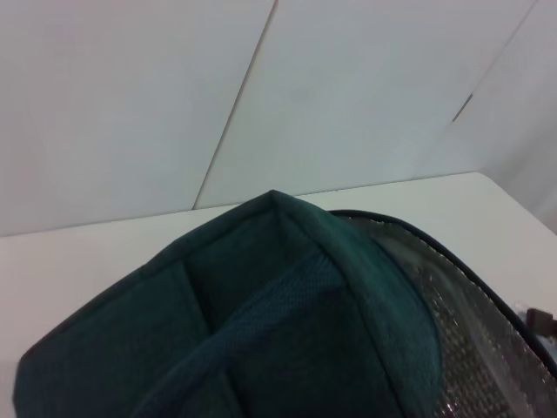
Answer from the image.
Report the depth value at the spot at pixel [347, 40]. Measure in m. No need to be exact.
0.48m
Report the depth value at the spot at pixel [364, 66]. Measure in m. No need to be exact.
0.53m
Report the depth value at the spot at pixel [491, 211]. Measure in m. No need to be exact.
0.82m
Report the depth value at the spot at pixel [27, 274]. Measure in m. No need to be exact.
0.40m
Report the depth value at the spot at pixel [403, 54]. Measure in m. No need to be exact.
0.55m
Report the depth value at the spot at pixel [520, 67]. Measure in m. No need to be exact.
0.72m
